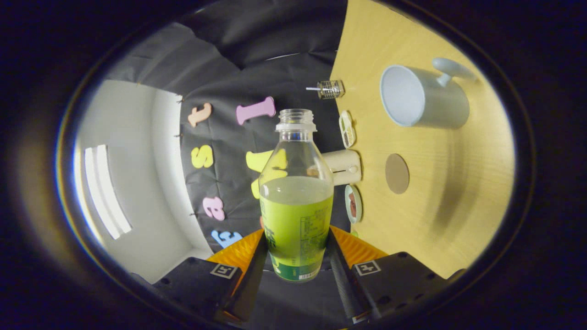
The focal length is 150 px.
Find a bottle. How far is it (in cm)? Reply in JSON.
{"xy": [296, 184], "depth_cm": 9.5}
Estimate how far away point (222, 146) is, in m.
0.947
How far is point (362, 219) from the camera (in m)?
0.647
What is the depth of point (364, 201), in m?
0.599
